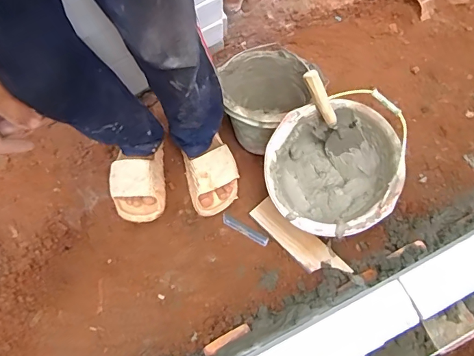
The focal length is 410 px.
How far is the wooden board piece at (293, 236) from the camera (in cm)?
96.5
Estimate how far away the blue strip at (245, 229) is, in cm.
98.2
